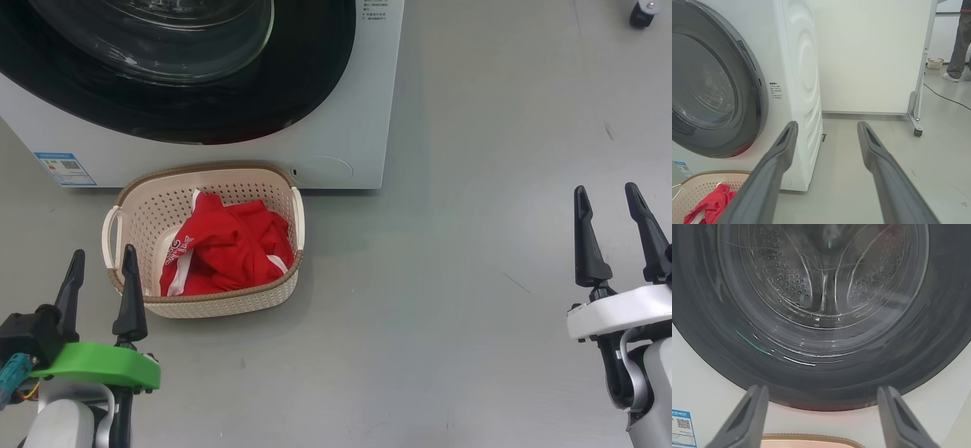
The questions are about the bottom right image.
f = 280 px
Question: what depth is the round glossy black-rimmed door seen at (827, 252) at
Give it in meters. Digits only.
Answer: 0.412

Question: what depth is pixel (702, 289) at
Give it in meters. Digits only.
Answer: 0.388

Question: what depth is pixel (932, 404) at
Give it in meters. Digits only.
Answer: 0.467

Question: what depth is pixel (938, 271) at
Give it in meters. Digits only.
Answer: 0.357

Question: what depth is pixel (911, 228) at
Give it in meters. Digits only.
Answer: 0.358

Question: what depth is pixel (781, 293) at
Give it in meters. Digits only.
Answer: 0.440

